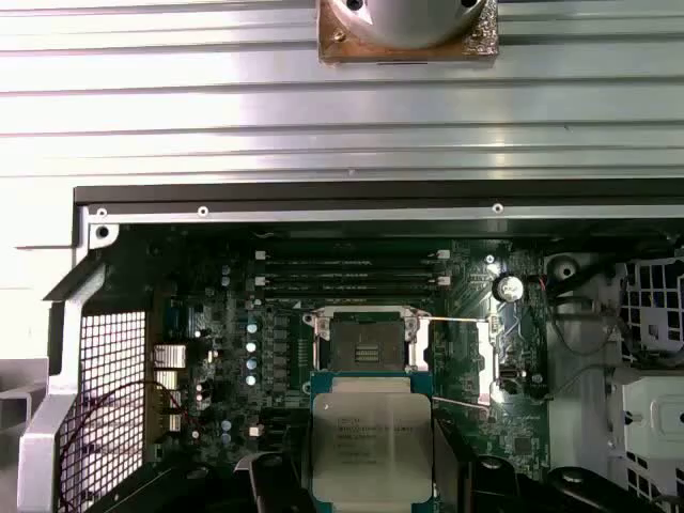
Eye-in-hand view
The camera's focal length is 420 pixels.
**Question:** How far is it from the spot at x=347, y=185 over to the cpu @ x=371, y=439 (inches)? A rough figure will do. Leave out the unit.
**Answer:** 4

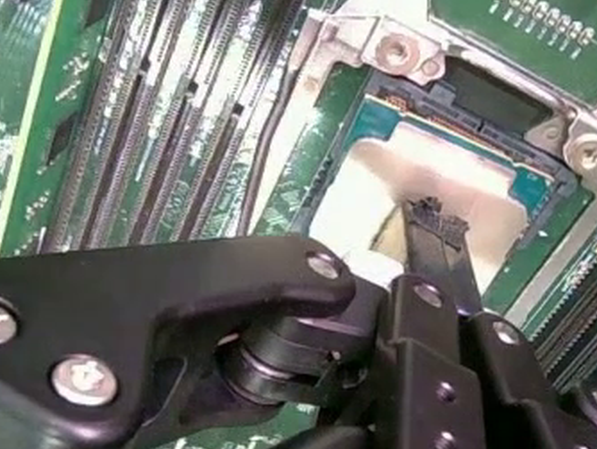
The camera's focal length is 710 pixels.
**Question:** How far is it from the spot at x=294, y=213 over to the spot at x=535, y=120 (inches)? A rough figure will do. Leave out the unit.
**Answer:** 2

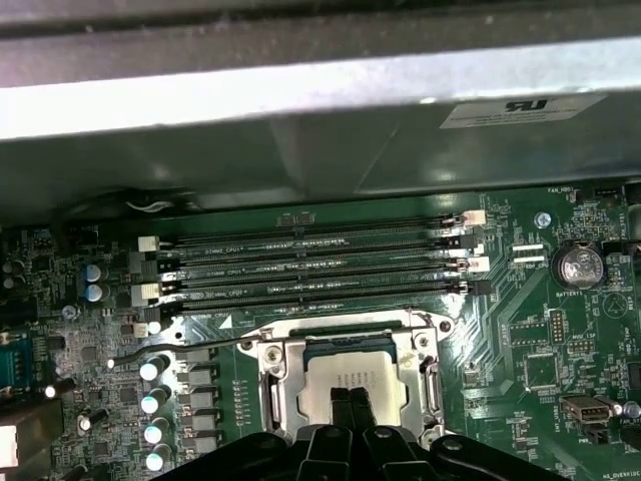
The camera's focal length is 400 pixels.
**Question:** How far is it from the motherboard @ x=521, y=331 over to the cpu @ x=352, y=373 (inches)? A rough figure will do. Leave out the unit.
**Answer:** 3

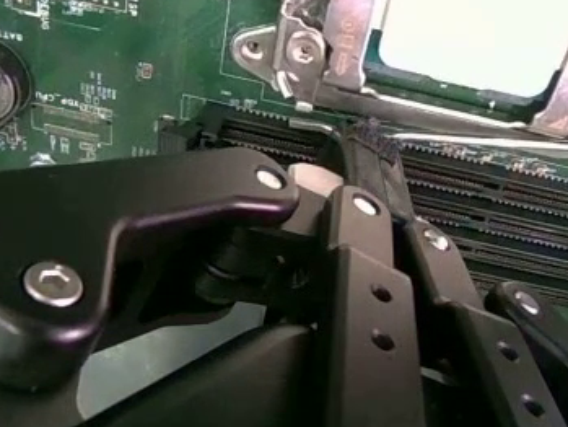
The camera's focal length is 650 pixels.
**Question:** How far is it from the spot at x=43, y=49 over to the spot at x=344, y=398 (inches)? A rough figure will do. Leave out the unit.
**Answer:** 5

